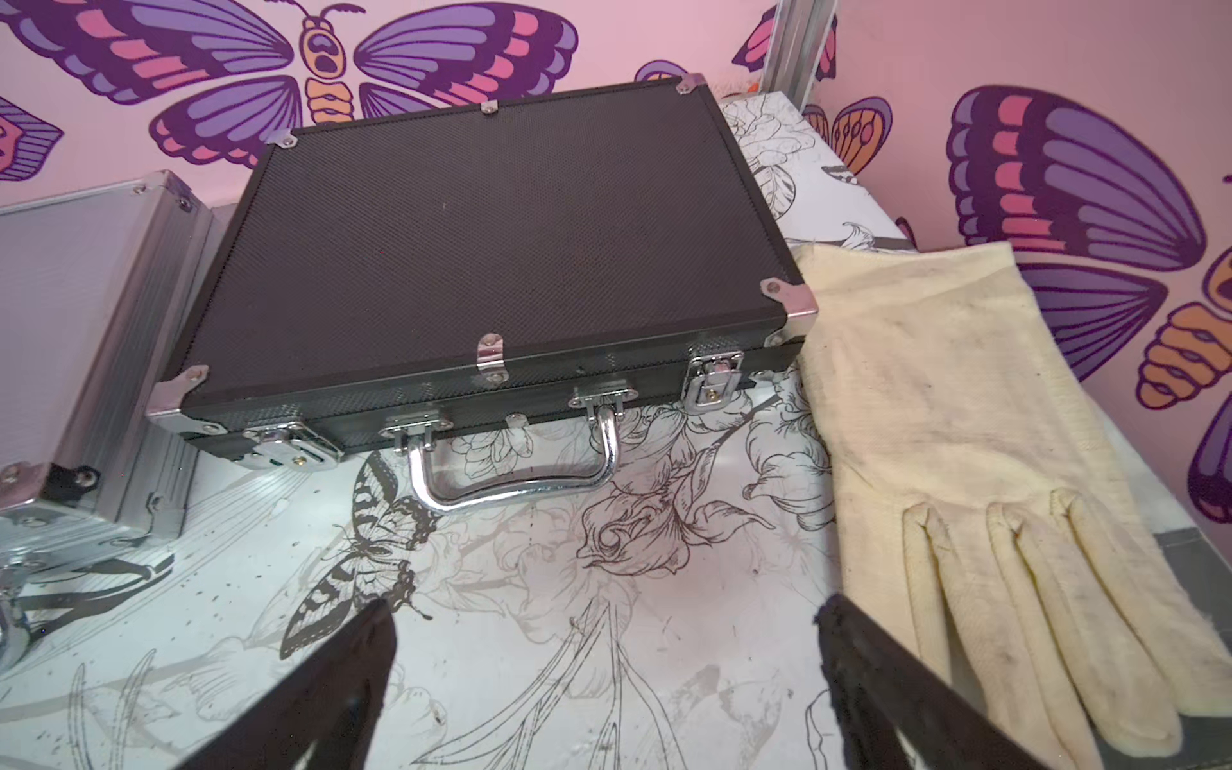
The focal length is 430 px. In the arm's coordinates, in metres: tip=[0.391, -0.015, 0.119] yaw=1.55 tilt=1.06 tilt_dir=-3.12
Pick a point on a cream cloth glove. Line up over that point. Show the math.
Cream cloth glove: at (934, 434)
Where the gripper would land: (624, 657)
Gap right in the image ≈ 0.148 m
Gap up in the image ≈ 0.085 m
Image right, in the arm's axes = (cos(yaw), sin(yaw)) = (cos(1.55), sin(1.55)) = (0.021, 1.000)
Image up, in the arm's axes = (-sin(yaw), cos(yaw)) = (-1.000, 0.021)
Move = gap right × image right + gap up × image up = 0.148 × (0.021, 1.000) + 0.085 × (-1.000, 0.021) = (-0.082, 0.150) m
New position = tip + move = (0.391, -0.015) + (-0.082, 0.150) = (0.309, 0.135) m
Distance to move = √((-0.082)² + 0.150²) = 0.171 m
Lined up before the move (within 0.02 m)? 0.171 ≥ 0.02, so no
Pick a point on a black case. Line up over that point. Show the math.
Black case: at (480, 254)
Where the gripper would land: (624, 657)
Gap right in the image ≈ -0.070 m
Gap up in the image ≈ 0.162 m
Image right, in the arm's axes = (cos(yaw), sin(yaw)) = (cos(1.55), sin(1.55)) = (0.021, 1.000)
Image up, in the arm's axes = (-sin(yaw), cos(yaw)) = (-1.000, 0.021)
Move = gap right × image right + gap up × image up = -0.070 × (0.021, 1.000) + 0.162 × (-1.000, 0.021) = (-0.163, -0.067) m
New position = tip + move = (0.391, -0.015) + (-0.163, -0.067) = (0.228, -0.082) m
Distance to move = √((-0.163)² + (-0.067)²) = 0.176 m
Lined up before the move (within 0.02 m)? 0.176 ≥ 0.02, so no
